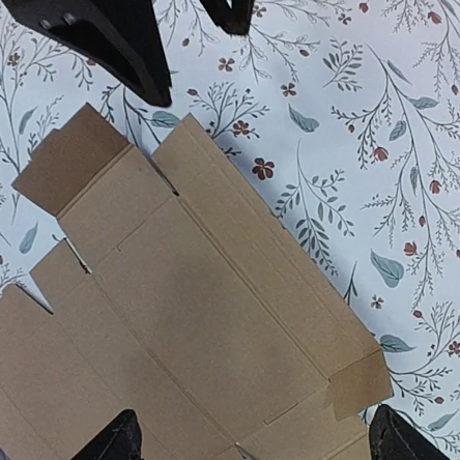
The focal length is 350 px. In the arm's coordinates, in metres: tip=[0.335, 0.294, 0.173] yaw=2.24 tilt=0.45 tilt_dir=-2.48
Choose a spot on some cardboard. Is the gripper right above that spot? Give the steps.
Cardboard: at (202, 323)
Spot straight below the gripper: (253, 323)
Gap right in the picture ≈ -0.037 m
Gap up in the picture ≈ 0.000 m
Picture right, in the arm's axes = (cos(yaw), sin(yaw)) = (cos(2.24), sin(2.24)) = (-0.620, 0.784)
Picture up, in the arm's axes = (-sin(yaw), cos(yaw)) = (-0.784, -0.620)
Move = gap right * picture right + gap up * picture up = -0.037 * (-0.620, 0.784) + 0.000 * (-0.784, -0.620) = (0.023, -0.029) m
Goal = tip + move = (0.335, 0.294) + (0.023, -0.029) = (0.358, 0.265) m
Distance to move = sqrt(0.023^2 + (-0.029)^2) = 0.037 m
Lined up (within 0.02 m)? 0.037 >= 0.02, so no
